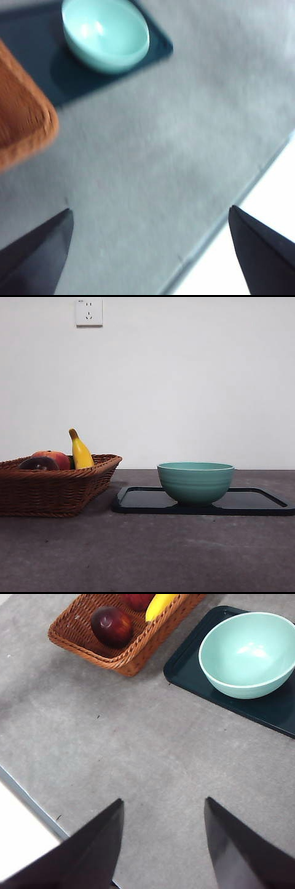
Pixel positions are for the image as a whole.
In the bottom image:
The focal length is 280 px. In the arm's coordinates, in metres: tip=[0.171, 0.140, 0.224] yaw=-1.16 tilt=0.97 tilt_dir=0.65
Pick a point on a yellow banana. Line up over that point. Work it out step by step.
Yellow banana: pixel (161, 603)
Spot straight below the gripper: (225, 868)
Offset right in the picture ~ -0.047 m
Offset up in the picture ~ 0.371 m
Picture right, in the arm's axes = (cos(yaw), sin(yaw)) = (cos(-1.16), sin(-1.16)) = (0.399, -0.917)
Picture up, in the arm's axes = (-sin(yaw), cos(yaw)) = (0.917, 0.399)
Move = offset right * picture right + offset up * picture up = -0.047 * (0.399, -0.917) + 0.371 * (0.917, 0.399) = (0.321, 0.191) m
Target = tip + move = (0.171, 0.140) + (0.321, 0.191) = (0.492, 0.331) m
Length of the move = sqrt(0.321**2 + 0.191**2) = 0.374 m
Lined up already (within 0.02 m)? 0.374 >= 0.02, so no
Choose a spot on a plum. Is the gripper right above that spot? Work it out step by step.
Plum: pixel (112, 626)
Spot straight below the gripper: (225, 868)
Offset right in the picture ~ -0.127 m
Offset up in the picture ~ 0.342 m
Picture right, in the arm's axes = (cos(yaw), sin(yaw)) = (cos(-1.16), sin(-1.16)) = (0.399, -0.917)
Picture up, in the arm's axes = (-sin(yaw), cos(yaw)) = (0.917, 0.399)
Move = offset right * picture right + offset up * picture up = -0.127 * (0.399, -0.917) + 0.342 * (0.917, 0.399) = (0.263, 0.253) m
Target = tip + move = (0.171, 0.140) + (0.263, 0.253) = (0.434, 0.393) m
Length of the move = sqrt(0.263**2 + 0.253**2) = 0.365 m
Lined up (within 0.02 m)? 0.365 >= 0.02, so no
